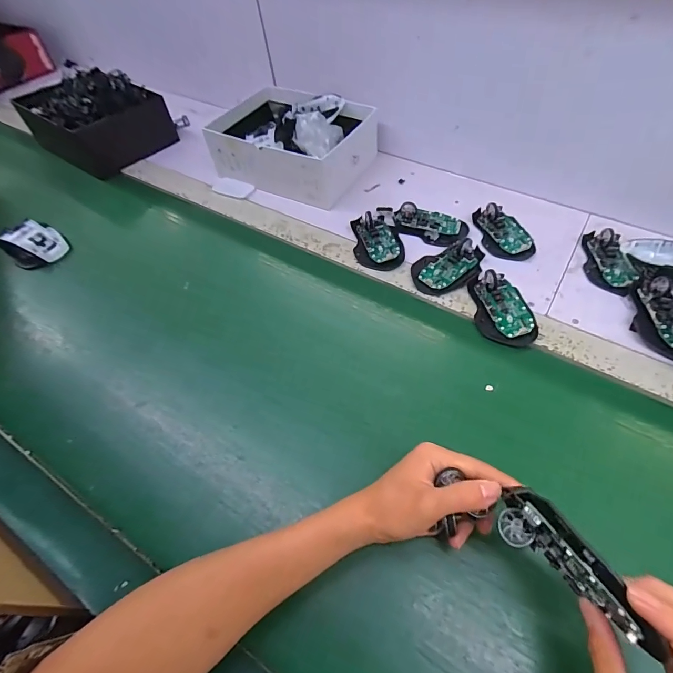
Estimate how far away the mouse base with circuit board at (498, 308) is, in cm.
48.6
